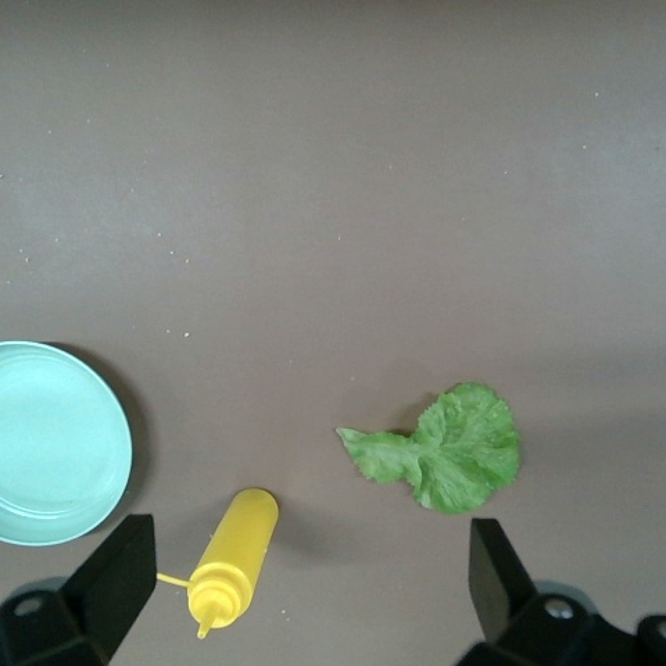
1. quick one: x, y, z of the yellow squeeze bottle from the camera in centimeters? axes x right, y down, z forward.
[-9.4, 17.7, 37.9]
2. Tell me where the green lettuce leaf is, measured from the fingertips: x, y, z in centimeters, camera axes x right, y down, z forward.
[11.0, 5.5, 34.2]
